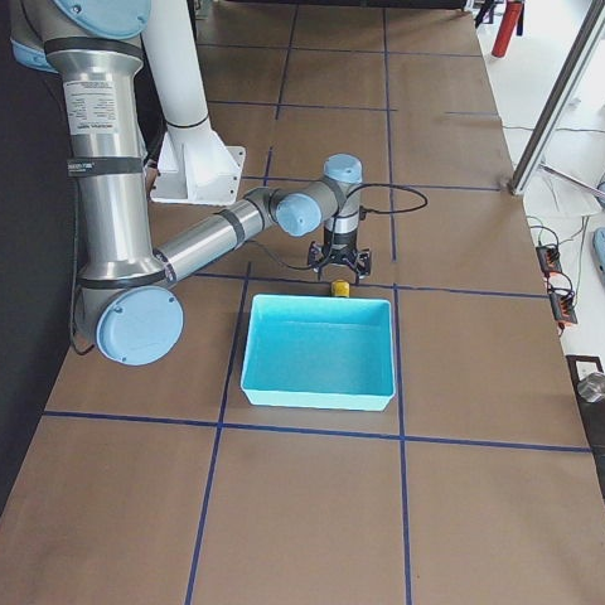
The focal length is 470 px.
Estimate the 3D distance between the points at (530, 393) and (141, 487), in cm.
87.2
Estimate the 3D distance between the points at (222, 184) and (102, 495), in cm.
91.4
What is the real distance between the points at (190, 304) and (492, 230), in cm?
88.1
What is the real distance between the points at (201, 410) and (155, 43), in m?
0.858
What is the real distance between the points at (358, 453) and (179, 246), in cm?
56.1
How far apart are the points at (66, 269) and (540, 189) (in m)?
1.526
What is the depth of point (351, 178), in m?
0.896
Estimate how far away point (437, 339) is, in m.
1.150
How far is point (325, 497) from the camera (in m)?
0.939
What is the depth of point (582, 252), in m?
1.440
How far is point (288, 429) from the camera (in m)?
1.016
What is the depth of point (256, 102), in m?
1.714
